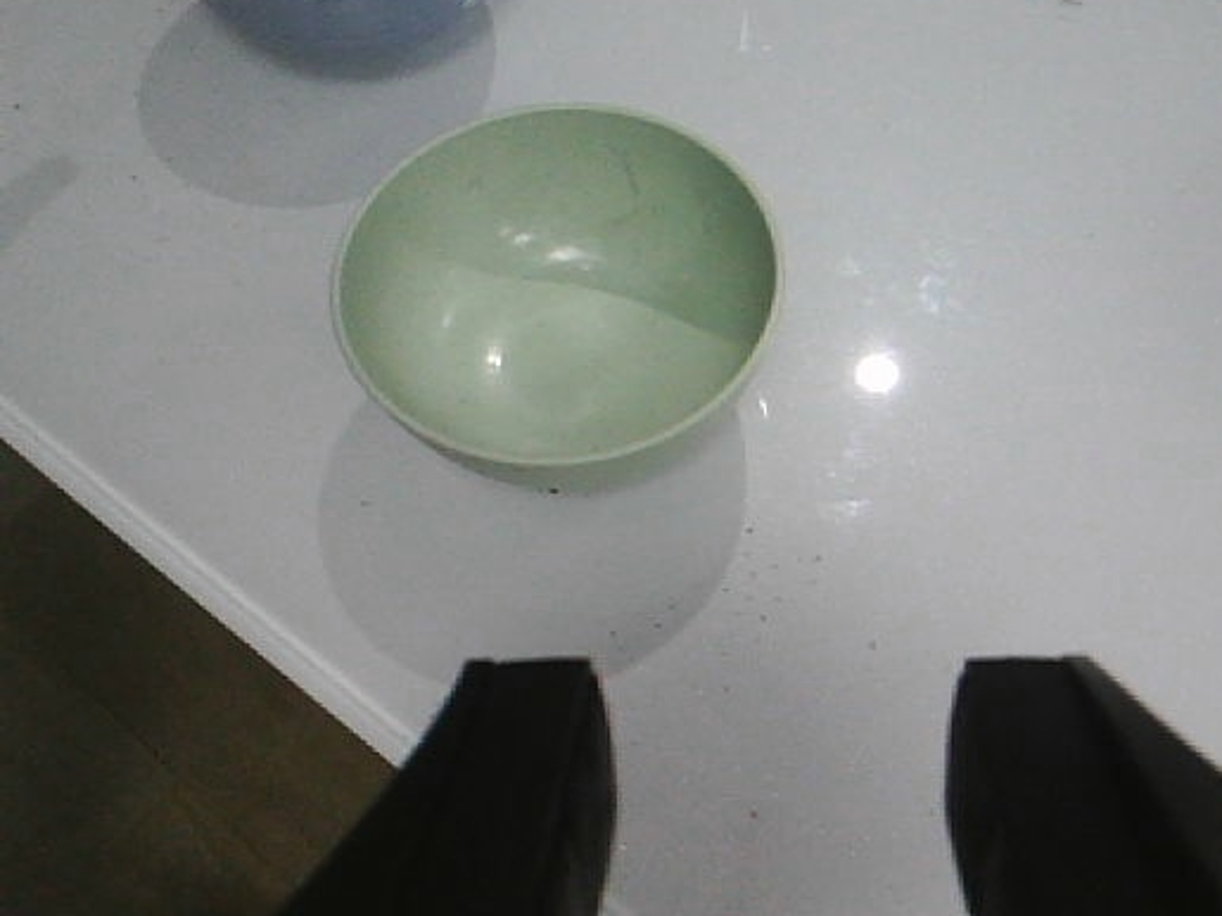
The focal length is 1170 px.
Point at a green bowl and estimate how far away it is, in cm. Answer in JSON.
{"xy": [556, 283], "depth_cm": 40.6}
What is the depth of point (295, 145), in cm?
44.8
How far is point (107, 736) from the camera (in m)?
1.06
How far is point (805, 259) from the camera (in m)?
0.43
